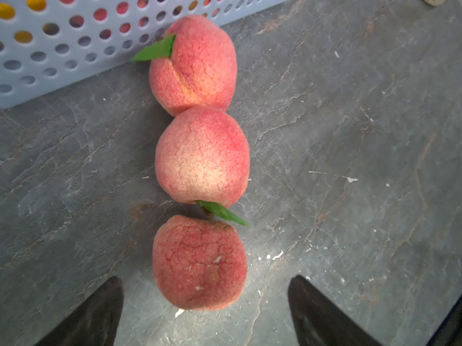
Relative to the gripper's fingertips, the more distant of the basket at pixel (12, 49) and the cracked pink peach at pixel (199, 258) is the basket.
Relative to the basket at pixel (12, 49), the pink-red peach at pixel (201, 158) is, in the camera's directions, 4.2in right, 2.3in down and 0.1in back.
